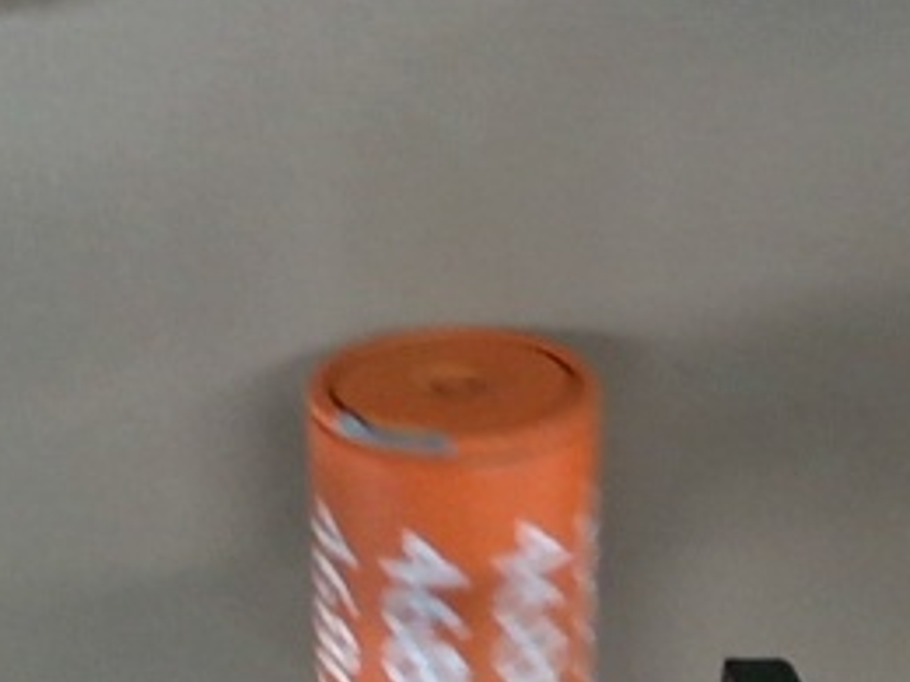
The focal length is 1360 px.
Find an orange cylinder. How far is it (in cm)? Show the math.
Position in the image: (453, 438)
Edges: (316, 613), (593, 613)
Span in pixels = 593 − 316 = 277 px
Real span ≈ 4.2 cm
Distance = focal length × real span ÷ span in pixels = 1360 × 4.2 ÷ 277 = 20.6 cm
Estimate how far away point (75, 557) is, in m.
0.24
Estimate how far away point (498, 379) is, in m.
0.21
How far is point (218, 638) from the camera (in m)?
0.24
